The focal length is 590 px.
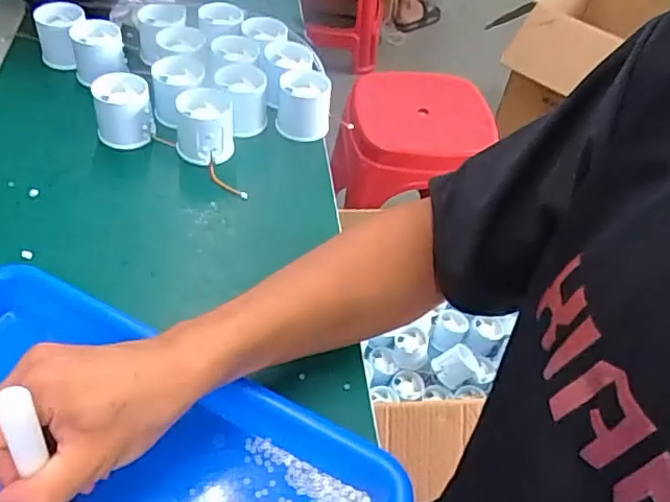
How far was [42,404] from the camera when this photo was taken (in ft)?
0.920

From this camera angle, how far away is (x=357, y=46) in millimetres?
1884

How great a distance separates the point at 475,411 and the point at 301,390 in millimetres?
406

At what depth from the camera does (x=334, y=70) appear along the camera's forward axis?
74.19 inches

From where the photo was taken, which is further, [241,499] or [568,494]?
[241,499]

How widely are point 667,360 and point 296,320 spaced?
0.661 feet

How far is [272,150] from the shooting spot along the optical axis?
0.594 m

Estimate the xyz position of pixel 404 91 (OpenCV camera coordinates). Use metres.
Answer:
(0.126, -0.301, 1.124)

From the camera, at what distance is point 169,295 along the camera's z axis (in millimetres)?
459

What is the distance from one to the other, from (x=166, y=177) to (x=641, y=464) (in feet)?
1.454

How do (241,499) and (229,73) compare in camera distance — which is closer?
(241,499)

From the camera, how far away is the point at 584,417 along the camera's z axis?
0.255 metres

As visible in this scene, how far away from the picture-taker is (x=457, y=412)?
753mm

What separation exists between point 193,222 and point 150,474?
22.5 cm

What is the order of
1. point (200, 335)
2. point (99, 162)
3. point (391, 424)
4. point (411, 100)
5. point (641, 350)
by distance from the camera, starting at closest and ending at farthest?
1. point (641, 350)
2. point (200, 335)
3. point (99, 162)
4. point (391, 424)
5. point (411, 100)

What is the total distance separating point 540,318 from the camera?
0.301m

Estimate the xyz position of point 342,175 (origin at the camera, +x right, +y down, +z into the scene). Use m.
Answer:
(0.013, -0.174, 1.374)

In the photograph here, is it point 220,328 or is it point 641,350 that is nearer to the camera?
point 641,350

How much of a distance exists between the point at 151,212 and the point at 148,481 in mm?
241

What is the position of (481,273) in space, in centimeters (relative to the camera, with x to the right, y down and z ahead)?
(8.6, 1.4, 35.8)

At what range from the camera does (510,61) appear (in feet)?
4.819

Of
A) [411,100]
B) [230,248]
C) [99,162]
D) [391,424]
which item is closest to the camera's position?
[230,248]

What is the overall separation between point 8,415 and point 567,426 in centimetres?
25.1
